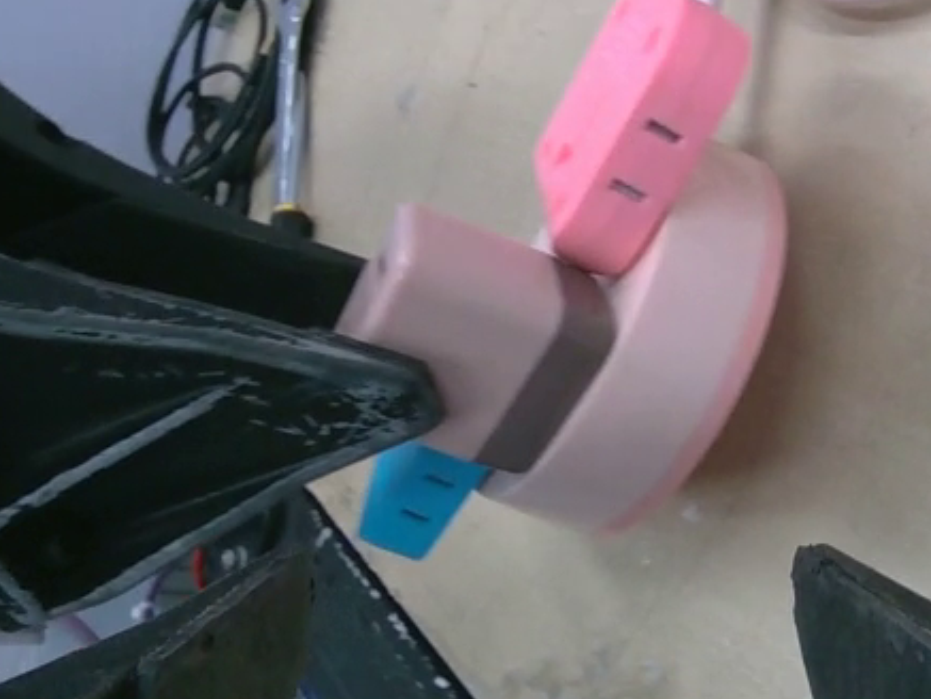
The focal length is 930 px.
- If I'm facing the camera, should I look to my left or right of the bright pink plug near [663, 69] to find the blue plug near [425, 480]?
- Right
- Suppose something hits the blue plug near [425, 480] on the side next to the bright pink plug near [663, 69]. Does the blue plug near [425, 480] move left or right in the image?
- Left
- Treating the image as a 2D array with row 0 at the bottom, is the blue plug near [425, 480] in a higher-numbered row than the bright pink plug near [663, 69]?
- No
